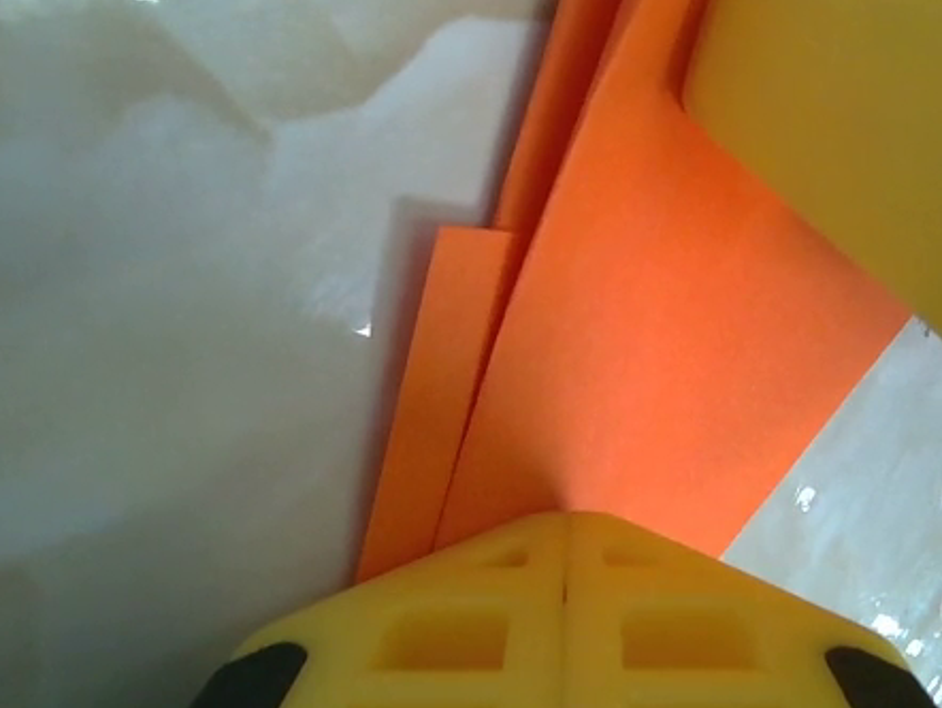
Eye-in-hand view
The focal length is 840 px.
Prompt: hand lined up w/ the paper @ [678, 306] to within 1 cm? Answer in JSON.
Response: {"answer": false}

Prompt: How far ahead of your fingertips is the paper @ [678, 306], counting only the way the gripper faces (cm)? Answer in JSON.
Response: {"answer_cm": 1.5}

